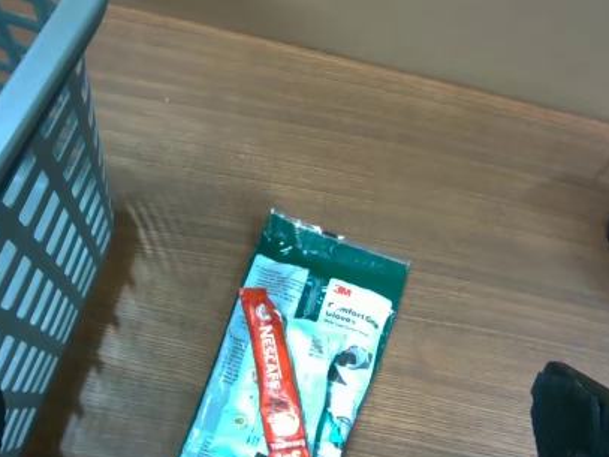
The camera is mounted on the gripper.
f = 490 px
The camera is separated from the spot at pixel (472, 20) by 19in.
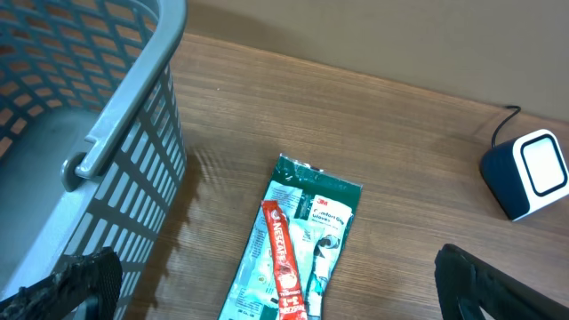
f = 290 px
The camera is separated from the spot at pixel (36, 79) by 15in.
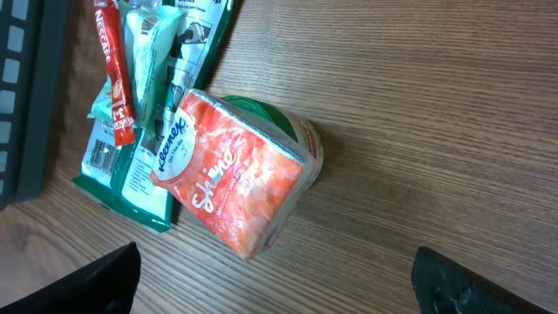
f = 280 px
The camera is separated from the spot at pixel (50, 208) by 15in.
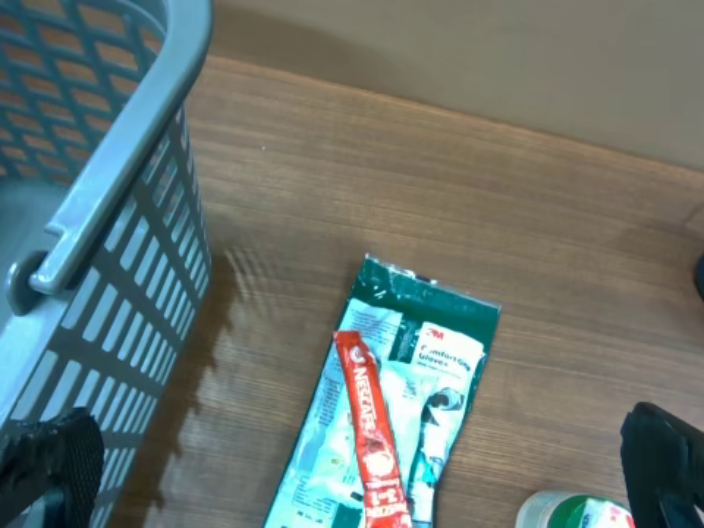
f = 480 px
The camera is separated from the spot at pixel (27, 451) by 3in.
